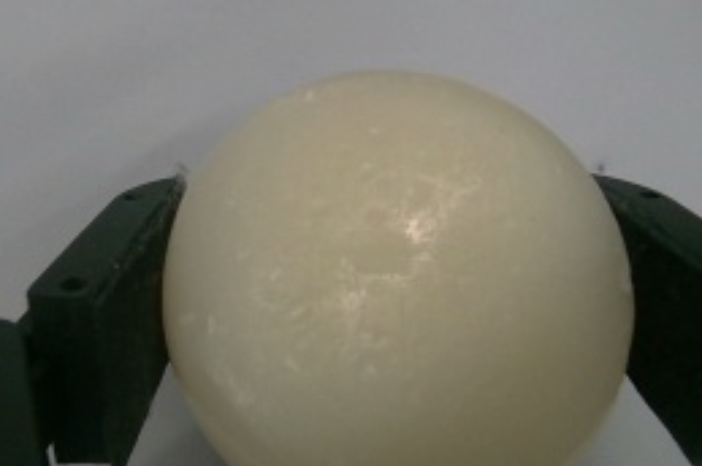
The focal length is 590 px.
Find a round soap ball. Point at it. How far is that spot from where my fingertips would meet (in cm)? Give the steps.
Where the fingertips would meet: pixel (372, 220), depth ≈ 11.4 cm
Round soap ball: pixel (399, 296), depth ≈ 6.9 cm
Forward = object depth − fingertip depth = 6.9 − 11.4 = -4.5 cm
Right of the fingertips ≈ -0.1 cm
Down from the fingertips ≈ 0.6 cm
Straight-line distance = √(forward² + right² + down²) = √((-4.5)² + (-0.1)² + 0.6²) = 4.5 cm
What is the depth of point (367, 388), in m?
0.067
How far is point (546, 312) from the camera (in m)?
0.070
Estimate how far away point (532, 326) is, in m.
0.069
